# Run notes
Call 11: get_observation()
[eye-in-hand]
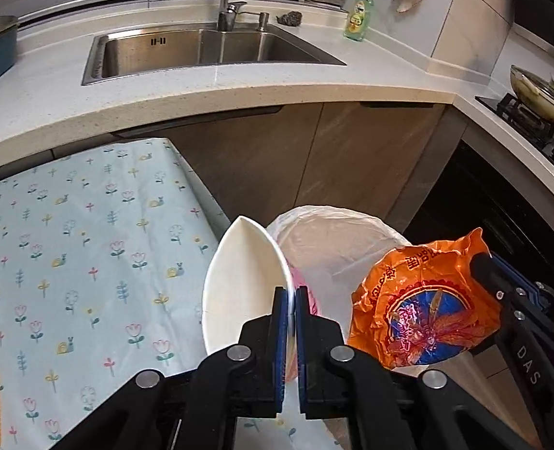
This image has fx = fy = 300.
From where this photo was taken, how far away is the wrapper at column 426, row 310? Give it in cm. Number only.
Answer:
18
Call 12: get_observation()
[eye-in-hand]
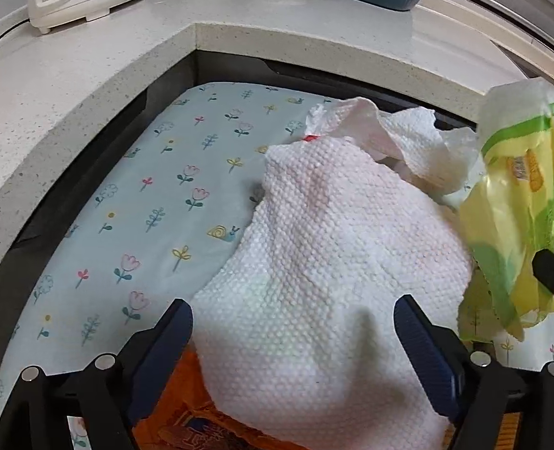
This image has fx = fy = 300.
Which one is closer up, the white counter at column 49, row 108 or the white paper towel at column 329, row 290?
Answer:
white paper towel
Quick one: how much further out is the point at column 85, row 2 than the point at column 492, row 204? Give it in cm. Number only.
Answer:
16
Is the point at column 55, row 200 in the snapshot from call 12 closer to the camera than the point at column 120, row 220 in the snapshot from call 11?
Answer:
yes
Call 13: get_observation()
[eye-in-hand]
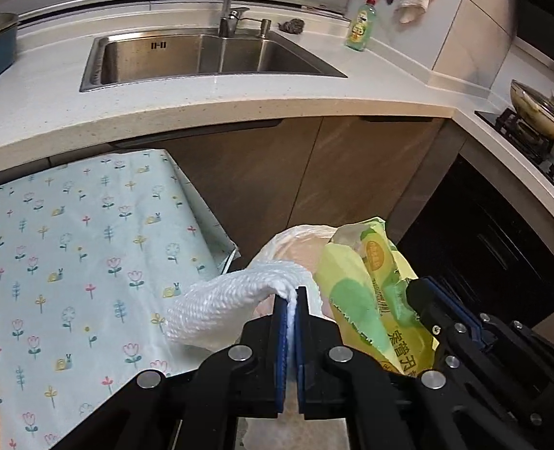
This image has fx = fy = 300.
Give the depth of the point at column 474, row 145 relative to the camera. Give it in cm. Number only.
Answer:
74
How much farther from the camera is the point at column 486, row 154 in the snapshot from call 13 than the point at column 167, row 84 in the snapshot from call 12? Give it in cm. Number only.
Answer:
41
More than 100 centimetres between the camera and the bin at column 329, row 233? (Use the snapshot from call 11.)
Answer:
no
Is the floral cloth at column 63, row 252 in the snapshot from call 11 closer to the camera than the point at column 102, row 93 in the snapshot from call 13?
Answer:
yes
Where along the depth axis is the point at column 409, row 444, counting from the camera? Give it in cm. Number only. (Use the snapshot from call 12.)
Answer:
10
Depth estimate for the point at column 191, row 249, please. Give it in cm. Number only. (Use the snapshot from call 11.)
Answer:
30
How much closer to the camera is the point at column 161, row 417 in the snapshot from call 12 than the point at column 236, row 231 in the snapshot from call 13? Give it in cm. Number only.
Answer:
60
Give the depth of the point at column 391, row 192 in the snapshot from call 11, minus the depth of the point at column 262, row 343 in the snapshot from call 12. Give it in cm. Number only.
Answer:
90
